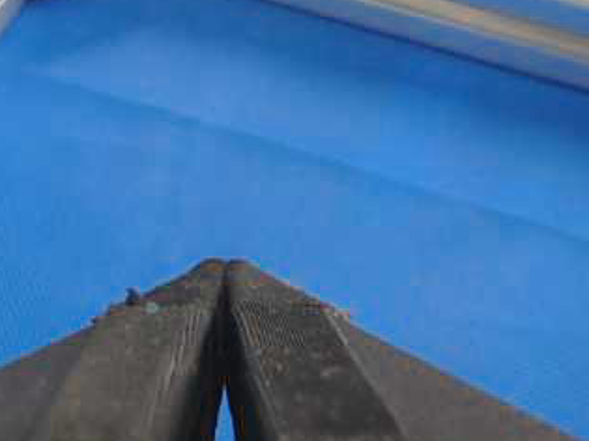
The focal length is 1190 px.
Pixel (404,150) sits 290 mm from the camera.
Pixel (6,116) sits 285 mm from the camera.
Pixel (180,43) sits 307 mm from the camera.
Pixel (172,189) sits 276 mm from the camera.
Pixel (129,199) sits 273 mm from the camera.
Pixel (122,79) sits 297 mm from the camera.
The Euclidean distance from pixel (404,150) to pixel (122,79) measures 72 mm.
